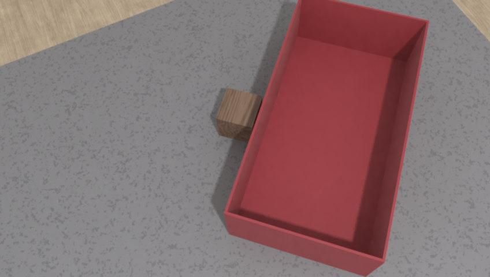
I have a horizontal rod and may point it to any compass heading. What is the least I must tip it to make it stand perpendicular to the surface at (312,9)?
0°
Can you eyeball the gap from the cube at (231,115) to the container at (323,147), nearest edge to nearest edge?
0.6 centimeters
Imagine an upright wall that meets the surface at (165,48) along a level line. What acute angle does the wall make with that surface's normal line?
0°
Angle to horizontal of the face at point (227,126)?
90°
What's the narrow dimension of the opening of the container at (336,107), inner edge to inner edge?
11.9 centimeters
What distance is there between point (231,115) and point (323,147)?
9.5 centimeters
